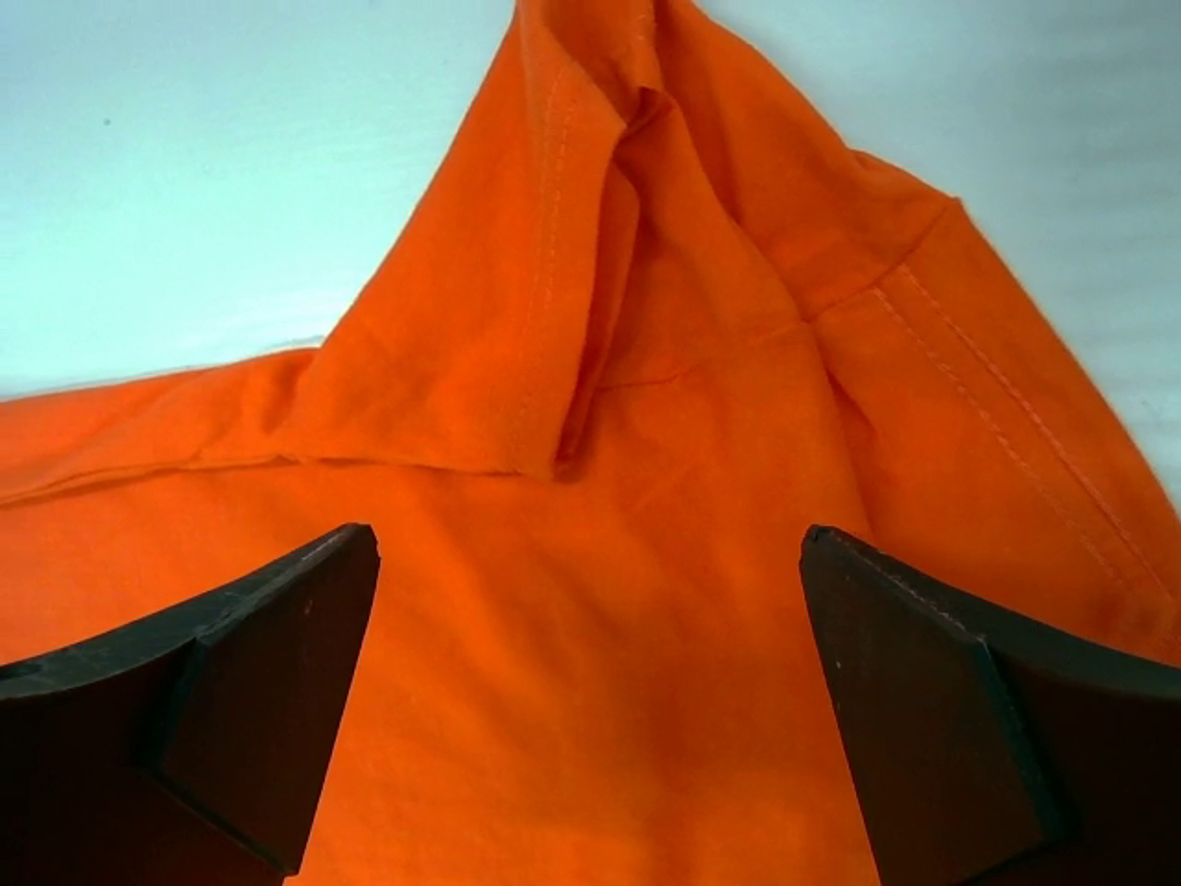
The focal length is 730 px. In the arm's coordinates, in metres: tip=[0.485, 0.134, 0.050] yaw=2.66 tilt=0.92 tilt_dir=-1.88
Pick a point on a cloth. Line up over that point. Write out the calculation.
Cloth: pixel (667, 331)
Going straight down, the gripper lands at: (627, 524)
Gap right in the picture ≈ 0.012 m
Gap up in the picture ≈ 0.053 m
Picture right, in the arm's axes = (cos(yaw), sin(yaw)) = (cos(2.66), sin(2.66)) = (-0.886, 0.463)
Picture up, in the arm's axes = (-sin(yaw), cos(yaw)) = (-0.463, -0.886)
Move = gap right · picture right + gap up · picture up = 0.012 · (-0.886, 0.463) + 0.053 · (-0.463, -0.886) = (-0.035, -0.041) m
New position = tip + move = (0.485, 0.134) + (-0.035, -0.041) = (0.450, 0.093) m
Distance to move = √((-0.035)² + (-0.041)²) = 0.054 m
Lined up before the move (within 0.02 m)? 0.054 ≥ 0.02, so no
